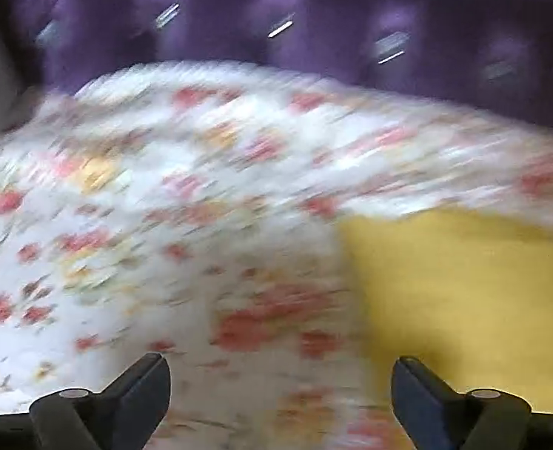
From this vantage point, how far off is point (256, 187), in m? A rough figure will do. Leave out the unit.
0.33

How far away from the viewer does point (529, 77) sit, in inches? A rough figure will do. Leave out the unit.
16

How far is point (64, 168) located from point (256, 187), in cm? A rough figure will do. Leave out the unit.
12

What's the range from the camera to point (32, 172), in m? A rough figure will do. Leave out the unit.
0.32

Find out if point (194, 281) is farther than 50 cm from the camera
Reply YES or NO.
NO

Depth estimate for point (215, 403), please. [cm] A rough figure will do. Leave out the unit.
21

